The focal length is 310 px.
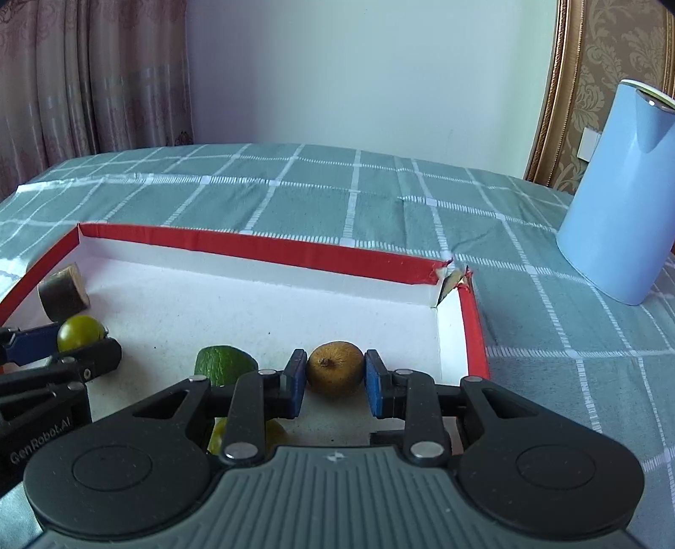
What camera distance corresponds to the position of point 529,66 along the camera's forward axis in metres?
0.62

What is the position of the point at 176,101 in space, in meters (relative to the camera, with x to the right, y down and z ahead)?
(-0.640, -0.694, 1.011)

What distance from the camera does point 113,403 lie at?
135 millimetres

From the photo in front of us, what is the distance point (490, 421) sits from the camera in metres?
0.06

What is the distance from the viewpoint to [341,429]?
144 mm

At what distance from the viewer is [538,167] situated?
0.69 m

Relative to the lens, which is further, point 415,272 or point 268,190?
point 268,190

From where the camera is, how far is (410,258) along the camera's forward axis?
0.20 metres

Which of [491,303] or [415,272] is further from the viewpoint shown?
[491,303]

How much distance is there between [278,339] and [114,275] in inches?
6.09

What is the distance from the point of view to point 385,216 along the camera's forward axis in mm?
315

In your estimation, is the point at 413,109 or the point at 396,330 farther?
the point at 413,109

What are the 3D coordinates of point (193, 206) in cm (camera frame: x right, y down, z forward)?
(-15.5, -7.4, 31.2)

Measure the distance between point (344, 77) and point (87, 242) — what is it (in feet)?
2.90

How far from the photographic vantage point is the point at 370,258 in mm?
204

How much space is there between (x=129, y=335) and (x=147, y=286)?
0.153ft

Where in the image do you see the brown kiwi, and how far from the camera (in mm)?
(335,374), 129 mm

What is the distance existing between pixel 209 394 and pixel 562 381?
8.41 inches
